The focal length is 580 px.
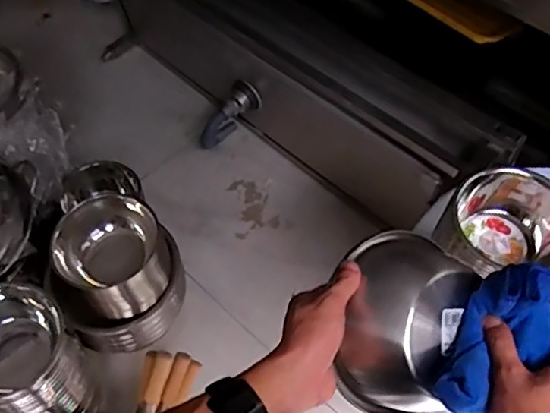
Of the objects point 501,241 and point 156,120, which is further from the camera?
point 156,120

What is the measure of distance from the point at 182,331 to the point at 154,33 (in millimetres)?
1157

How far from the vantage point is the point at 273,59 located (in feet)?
5.481

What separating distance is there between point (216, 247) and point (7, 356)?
63.9cm

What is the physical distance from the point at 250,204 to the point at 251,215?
0.137 feet

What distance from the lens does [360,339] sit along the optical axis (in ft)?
1.763

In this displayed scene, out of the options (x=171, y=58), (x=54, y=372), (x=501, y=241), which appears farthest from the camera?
(x=171, y=58)

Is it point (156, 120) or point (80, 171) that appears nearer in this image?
point (80, 171)

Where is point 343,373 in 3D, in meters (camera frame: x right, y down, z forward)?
(0.065, 0.160, 0.560)

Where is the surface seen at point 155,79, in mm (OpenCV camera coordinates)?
(-437, -466, 2102)

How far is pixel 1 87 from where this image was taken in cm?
149.5

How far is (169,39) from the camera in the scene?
206.2 cm

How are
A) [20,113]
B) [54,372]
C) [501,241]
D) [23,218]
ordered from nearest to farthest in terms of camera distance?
[501,241] → [54,372] → [23,218] → [20,113]

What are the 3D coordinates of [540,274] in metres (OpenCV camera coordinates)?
(0.220, 0.056, 0.494)

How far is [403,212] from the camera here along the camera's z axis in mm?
1417

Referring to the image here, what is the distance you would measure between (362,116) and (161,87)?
3.018 feet

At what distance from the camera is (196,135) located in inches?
78.86

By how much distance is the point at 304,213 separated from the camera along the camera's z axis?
1.775 metres

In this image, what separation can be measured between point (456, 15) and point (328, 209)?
0.651m

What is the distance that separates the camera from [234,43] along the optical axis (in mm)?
1738

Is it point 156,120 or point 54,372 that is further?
point 156,120

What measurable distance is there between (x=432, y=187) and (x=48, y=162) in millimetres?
998

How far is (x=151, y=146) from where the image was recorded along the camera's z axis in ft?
6.697
